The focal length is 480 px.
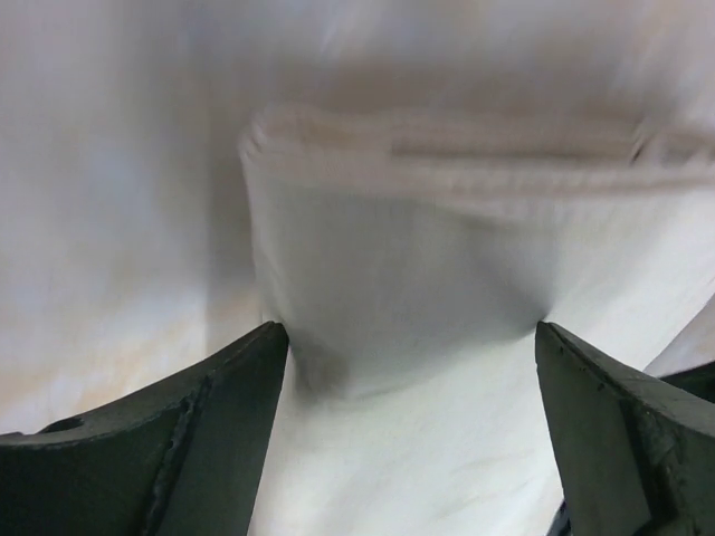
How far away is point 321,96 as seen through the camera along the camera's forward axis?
13.7 centimetres

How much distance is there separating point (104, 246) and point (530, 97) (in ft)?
0.468

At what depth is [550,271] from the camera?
16.5 cm

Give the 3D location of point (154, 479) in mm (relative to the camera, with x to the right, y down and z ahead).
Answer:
(-31, 33, 78)

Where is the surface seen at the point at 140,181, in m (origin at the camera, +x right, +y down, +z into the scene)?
(-0.056, -0.023, 0.132)

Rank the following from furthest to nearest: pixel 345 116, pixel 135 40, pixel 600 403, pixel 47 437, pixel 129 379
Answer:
pixel 129 379, pixel 345 116, pixel 135 40, pixel 600 403, pixel 47 437

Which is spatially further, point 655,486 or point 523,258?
point 523,258

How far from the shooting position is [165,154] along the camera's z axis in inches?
5.15

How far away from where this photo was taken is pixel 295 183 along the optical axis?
0.432 feet

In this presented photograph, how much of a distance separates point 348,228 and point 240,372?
49mm

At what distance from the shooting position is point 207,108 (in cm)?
12.8

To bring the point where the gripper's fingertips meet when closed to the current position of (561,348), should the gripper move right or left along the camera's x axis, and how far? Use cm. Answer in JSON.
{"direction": "right", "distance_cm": 3.6}

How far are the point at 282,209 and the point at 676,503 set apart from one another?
0.110 metres

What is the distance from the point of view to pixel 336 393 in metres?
0.167

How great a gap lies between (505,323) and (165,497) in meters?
0.121

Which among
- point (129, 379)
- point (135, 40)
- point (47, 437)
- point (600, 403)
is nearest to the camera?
point (47, 437)

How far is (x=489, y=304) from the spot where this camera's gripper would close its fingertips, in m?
0.032

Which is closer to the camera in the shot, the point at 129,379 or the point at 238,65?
the point at 238,65

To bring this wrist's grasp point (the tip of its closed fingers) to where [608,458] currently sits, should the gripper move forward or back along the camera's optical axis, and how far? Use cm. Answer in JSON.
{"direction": "back", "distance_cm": 5.9}

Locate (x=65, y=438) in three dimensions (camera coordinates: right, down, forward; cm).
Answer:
(-3.7, 2.2, 6.5)

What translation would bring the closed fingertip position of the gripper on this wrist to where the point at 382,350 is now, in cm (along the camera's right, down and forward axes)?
(-0.8, 0.8, 1.1)

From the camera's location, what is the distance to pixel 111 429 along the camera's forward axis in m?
0.073

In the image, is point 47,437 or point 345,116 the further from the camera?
point 345,116

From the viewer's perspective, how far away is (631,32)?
0.166 meters

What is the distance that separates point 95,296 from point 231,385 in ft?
0.206

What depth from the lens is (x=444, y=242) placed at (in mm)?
145

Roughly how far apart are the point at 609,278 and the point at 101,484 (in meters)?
0.181
